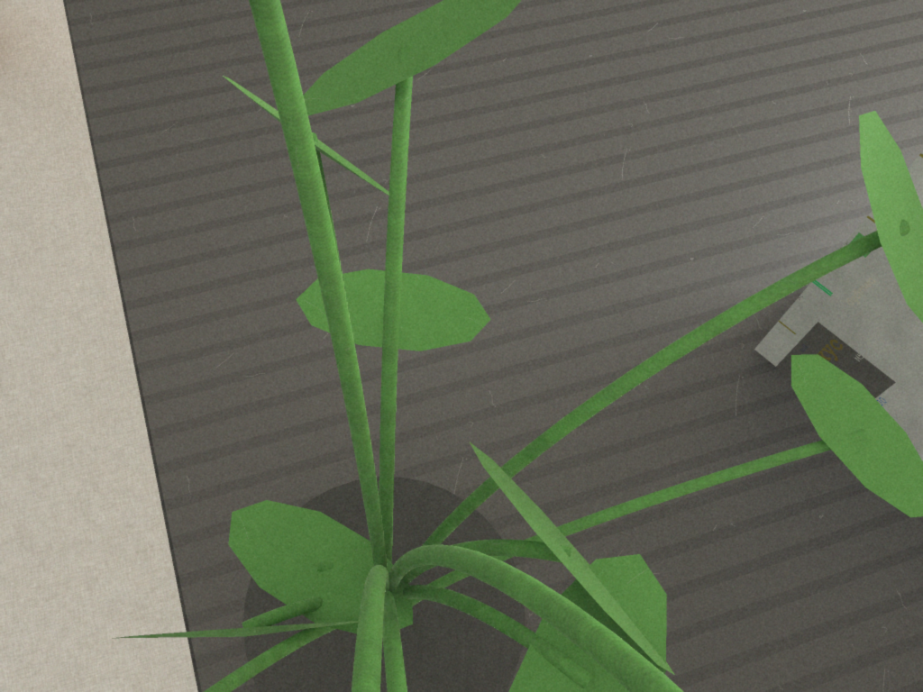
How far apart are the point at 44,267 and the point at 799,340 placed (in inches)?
44.73

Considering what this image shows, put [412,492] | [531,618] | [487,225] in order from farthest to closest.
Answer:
[487,225], [531,618], [412,492]

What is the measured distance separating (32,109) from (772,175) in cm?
124.3

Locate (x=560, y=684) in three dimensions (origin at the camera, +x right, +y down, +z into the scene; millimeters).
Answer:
(22, 76, 201)

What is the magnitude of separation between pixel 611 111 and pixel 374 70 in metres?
0.390

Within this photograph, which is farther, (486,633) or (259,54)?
(259,54)

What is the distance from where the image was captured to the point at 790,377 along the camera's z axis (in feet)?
1.645

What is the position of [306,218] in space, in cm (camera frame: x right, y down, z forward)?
(-2.4, -2.0, 13.9)

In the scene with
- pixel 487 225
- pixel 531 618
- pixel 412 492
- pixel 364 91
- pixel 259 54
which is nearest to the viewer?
pixel 364 91

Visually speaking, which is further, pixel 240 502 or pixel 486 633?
pixel 240 502

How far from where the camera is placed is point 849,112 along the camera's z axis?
0.590 metres

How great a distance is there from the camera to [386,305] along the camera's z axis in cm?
21.1

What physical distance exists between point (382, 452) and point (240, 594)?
0.233 meters

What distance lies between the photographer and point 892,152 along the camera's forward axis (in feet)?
0.694

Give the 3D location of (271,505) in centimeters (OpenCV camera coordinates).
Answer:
(-6.2, 5.2, 29.0)

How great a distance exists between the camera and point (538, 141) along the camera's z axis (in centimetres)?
56.3

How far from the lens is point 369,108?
1.854ft

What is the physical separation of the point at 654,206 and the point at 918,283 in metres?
0.332

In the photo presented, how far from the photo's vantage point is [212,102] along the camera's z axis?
1.834 ft

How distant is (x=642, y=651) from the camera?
0.680 feet

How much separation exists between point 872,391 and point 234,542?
336mm

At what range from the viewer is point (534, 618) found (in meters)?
0.437
